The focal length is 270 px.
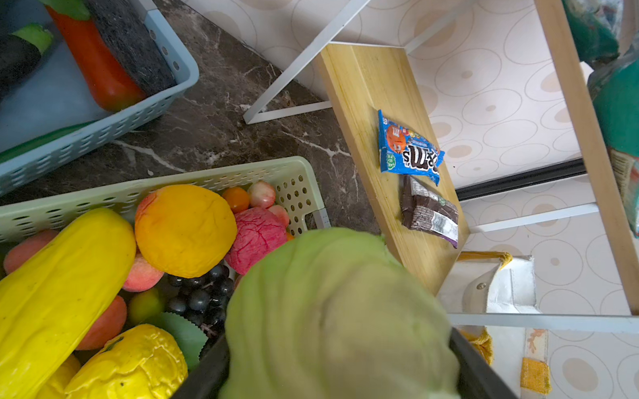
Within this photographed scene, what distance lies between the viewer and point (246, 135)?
38.0 centimetres

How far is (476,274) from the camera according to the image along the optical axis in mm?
338

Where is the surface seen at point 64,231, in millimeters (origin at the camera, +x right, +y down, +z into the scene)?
(-168, 19, 194)

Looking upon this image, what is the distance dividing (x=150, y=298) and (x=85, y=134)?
0.135 metres

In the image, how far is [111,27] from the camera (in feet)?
0.762

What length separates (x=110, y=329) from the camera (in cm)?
22.8

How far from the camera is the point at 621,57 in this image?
0.661ft

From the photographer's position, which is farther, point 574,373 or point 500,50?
point 574,373

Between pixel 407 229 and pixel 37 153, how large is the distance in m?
0.306

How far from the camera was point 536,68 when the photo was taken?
41.0cm

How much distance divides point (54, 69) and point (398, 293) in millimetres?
350

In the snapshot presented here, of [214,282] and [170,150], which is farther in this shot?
[170,150]

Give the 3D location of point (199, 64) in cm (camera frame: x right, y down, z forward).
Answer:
(-15.3, -16.4, 35.7)

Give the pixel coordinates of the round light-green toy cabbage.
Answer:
(333, 317)

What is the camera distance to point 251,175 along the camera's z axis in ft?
1.012

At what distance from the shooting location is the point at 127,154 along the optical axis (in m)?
0.289

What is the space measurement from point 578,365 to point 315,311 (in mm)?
810

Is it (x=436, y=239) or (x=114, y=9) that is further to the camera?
(x=436, y=239)
